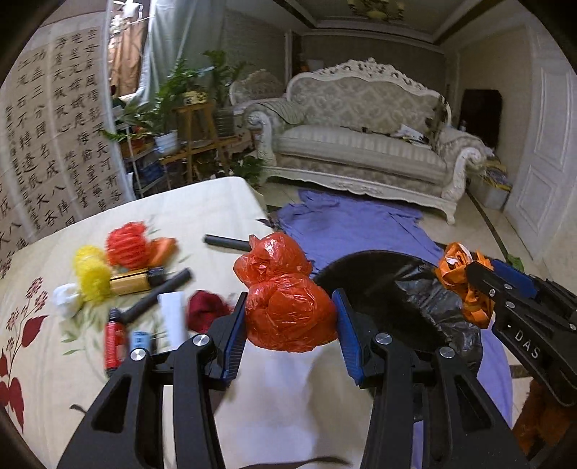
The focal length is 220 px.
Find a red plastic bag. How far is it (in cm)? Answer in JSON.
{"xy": [275, 254], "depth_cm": 12.5}
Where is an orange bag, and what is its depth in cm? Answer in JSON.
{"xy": [291, 315], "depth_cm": 9.9}
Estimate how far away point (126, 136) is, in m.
0.88
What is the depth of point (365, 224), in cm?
137.1
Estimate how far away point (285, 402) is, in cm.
12.9
